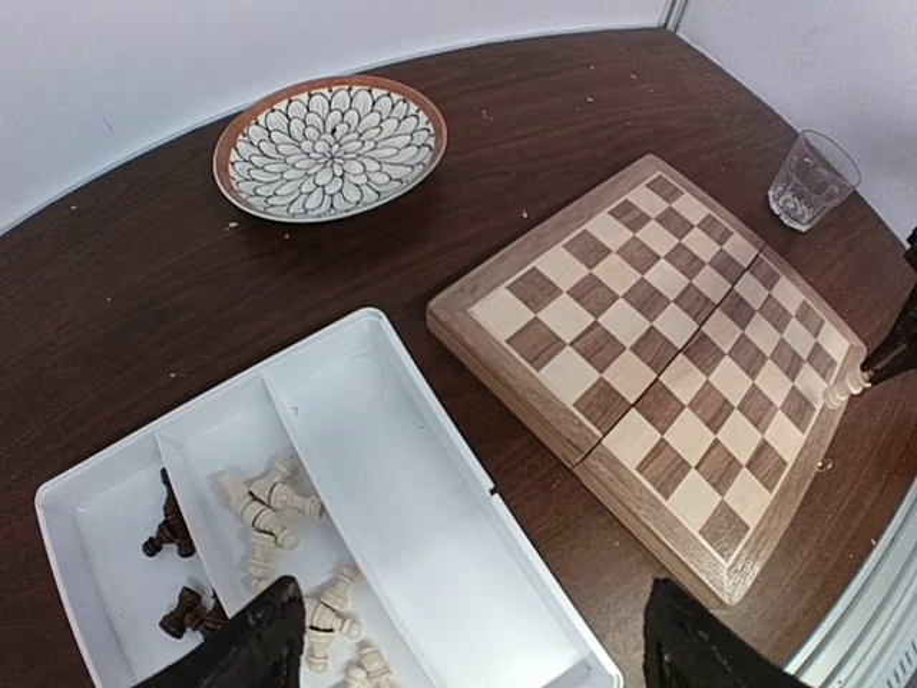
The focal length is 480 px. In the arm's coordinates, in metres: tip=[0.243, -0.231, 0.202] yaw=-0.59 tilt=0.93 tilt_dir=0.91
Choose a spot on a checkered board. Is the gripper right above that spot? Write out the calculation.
Checkered board: pixel (656, 344)
Where the gripper would land: (443, 603)
Offset right in the image ≈ 0.143 m
Offset up in the image ≈ 0.167 m
Image right, in the arm's axes = (cos(yaw), sin(yaw)) = (cos(-0.59), sin(-0.59)) = (0.831, -0.556)
Image up, in the arm's axes = (-sin(yaw), cos(yaw)) = (0.556, 0.831)
Move = offset right · image right + offset up · image up = 0.143 · (0.831, -0.556) + 0.167 · (0.556, 0.831) = (0.212, 0.059) m
Target = tip + move = (0.243, -0.231) + (0.212, 0.059) = (0.455, -0.172) m
Distance to move = √(0.212² + 0.059²) = 0.220 m
Lined up (within 0.02 m)? 0.220 ≥ 0.02, so no
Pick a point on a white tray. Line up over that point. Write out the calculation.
White tray: pixel (460, 602)
Where the gripper would land: (443, 603)
Offset right in the image ≈ 0.010 m
Offset up in the image ≈ 0.001 m
Image right, in the arm's axes = (cos(yaw), sin(yaw)) = (cos(-0.59), sin(-0.59)) = (0.831, -0.556)
Image up, in the arm's axes = (-sin(yaw), cos(yaw)) = (0.556, 0.831)
Move = offset right · image right + offset up · image up = 0.010 · (0.831, -0.556) + 0.001 · (0.556, 0.831) = (0.009, -0.005) m
Target = tip + move = (0.243, -0.231) + (0.009, -0.005) = (0.252, -0.236) m
Distance to move = √(0.009² + (-0.005)²) = 0.010 m
Lined up already (within 0.02 m)? 0.010 < 0.02, so yes
